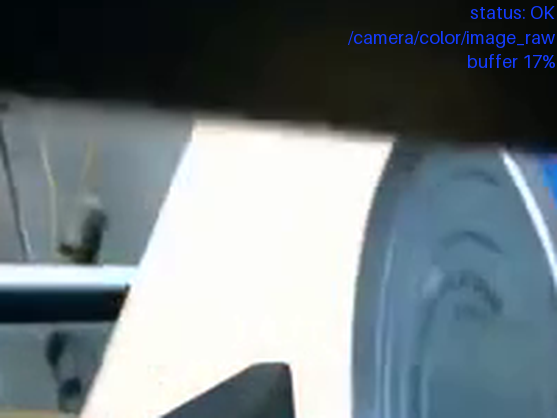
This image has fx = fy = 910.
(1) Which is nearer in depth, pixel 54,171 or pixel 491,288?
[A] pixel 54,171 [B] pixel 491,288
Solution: B
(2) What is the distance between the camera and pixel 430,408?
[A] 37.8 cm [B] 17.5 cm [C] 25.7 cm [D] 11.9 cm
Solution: D
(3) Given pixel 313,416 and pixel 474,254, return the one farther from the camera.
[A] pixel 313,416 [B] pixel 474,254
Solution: A
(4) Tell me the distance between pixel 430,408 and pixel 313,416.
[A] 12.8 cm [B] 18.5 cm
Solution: A
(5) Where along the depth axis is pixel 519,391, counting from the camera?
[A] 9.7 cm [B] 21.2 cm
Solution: A
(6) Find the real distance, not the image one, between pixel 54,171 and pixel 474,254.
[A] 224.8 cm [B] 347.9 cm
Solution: B
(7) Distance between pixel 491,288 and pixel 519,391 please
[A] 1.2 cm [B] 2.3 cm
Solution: A
